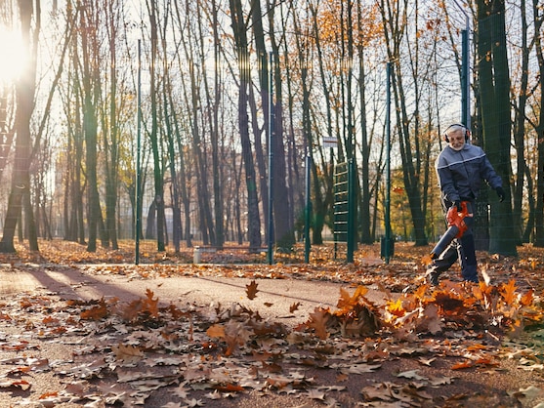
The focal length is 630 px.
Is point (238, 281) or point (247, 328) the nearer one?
point (247, 328)

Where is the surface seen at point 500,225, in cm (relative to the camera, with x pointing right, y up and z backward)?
(449, -43, -1227)

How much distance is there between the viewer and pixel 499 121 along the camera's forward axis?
12853 mm

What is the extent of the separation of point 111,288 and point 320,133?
23599mm

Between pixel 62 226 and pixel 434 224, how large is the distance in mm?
40229

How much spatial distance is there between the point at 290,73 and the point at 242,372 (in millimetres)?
24597

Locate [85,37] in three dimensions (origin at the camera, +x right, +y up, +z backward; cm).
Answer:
(-654, 584, -2209)

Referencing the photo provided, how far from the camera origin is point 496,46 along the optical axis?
489 inches

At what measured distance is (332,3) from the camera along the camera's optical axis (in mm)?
21708

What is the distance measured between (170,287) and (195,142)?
2034 cm

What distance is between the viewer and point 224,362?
3.64m

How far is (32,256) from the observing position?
16758 millimetres

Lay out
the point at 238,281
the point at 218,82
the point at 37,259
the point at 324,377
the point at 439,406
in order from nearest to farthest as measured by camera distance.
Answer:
the point at 439,406, the point at 324,377, the point at 238,281, the point at 37,259, the point at 218,82

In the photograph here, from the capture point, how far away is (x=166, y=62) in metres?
24.3

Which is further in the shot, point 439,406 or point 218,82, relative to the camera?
point 218,82

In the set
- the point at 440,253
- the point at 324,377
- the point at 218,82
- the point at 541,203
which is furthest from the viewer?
the point at 218,82

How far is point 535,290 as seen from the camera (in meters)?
6.83

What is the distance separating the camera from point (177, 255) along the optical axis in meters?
17.1

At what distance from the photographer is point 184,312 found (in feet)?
17.9

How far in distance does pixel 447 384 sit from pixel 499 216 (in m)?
9.94

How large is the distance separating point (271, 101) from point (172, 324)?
27.1 feet

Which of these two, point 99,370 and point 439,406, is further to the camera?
point 99,370

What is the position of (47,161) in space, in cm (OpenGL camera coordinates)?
(-1474, 279, -4142)
